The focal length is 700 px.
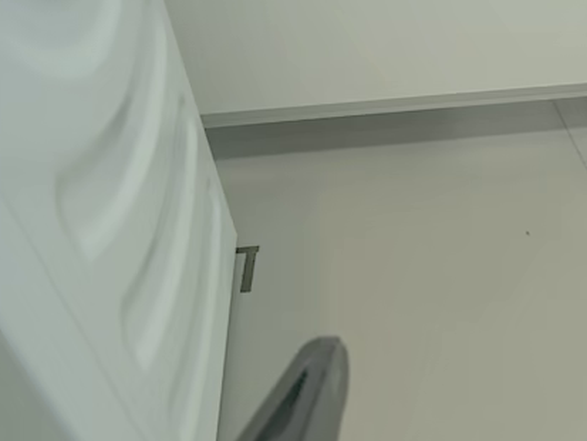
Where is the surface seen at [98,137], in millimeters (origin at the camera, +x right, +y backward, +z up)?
(-119, -493, 50)

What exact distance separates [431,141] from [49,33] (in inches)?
26.42

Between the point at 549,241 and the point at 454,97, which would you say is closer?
the point at 549,241

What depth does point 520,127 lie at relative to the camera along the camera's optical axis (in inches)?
40.54

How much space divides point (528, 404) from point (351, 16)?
1.683 ft

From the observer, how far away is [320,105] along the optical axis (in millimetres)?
952

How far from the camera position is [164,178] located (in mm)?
631

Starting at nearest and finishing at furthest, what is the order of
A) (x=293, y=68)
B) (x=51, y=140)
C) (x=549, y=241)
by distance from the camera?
(x=51, y=140) < (x=549, y=241) < (x=293, y=68)

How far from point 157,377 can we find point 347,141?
2.055 ft

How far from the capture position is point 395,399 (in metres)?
0.65

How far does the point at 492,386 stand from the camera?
0.64 metres

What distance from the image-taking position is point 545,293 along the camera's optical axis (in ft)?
2.40

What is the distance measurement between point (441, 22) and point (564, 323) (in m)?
0.41

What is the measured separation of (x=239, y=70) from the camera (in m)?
0.93

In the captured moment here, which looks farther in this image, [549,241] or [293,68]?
[293,68]

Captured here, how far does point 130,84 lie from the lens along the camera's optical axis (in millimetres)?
587

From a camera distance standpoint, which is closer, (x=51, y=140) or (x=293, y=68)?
(x=51, y=140)

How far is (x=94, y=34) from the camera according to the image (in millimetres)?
527

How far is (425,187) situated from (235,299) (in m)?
0.30

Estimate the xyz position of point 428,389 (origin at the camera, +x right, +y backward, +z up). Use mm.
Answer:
(126, -654, -158)

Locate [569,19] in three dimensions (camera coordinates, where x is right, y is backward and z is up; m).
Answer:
(0.346, -0.881, 0.259)

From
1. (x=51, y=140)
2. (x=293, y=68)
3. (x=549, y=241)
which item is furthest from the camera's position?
(x=293, y=68)

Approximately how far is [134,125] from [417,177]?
47.8 cm
